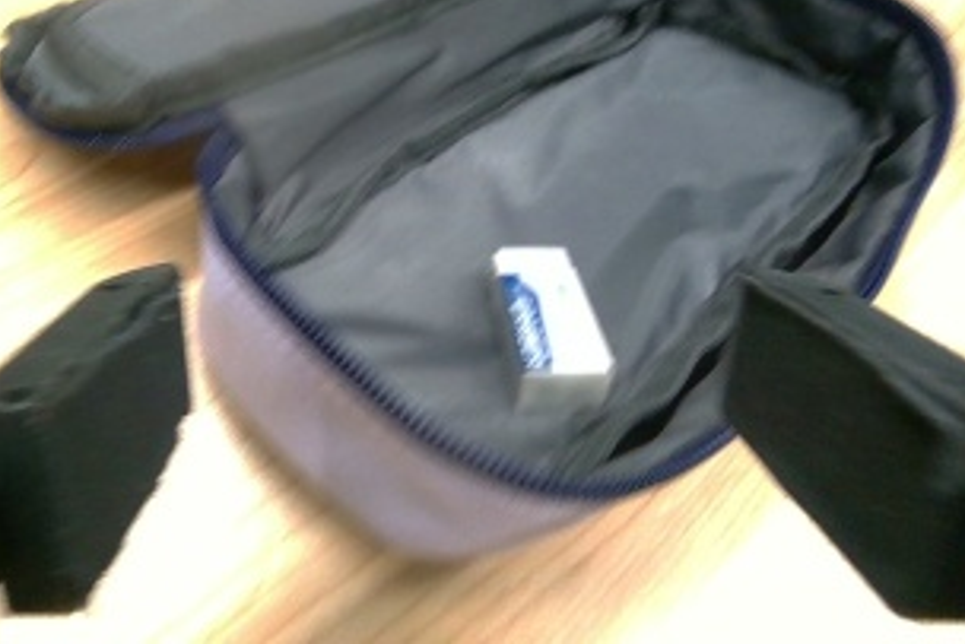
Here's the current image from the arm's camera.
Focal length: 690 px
> Grasp planning: width of the white eraser at column 557, row 344 (cm)?
1.9 cm
> Camera-to-blue label at column 519, row 299 range?
(a) 24.7 cm
(b) 15.5 cm
(c) 9.8 cm
(d) 39.2 cm
b
> What distance separates the white eraser at column 557, row 344 from the blue label at column 519, row 299 (cm)?
1.6 cm
> Order the pouch at column 487, row 68 and the white eraser at column 557, row 344 by distance to the camera: which is closest?
(a) the pouch
(b) the white eraser
b
